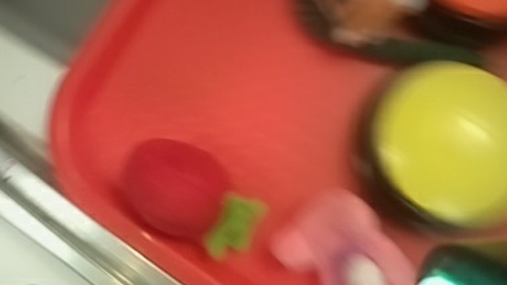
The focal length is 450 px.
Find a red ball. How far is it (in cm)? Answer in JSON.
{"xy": [174, 186], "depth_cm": 20.3}
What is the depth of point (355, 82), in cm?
23.4
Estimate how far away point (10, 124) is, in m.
0.261
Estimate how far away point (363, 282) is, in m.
0.192
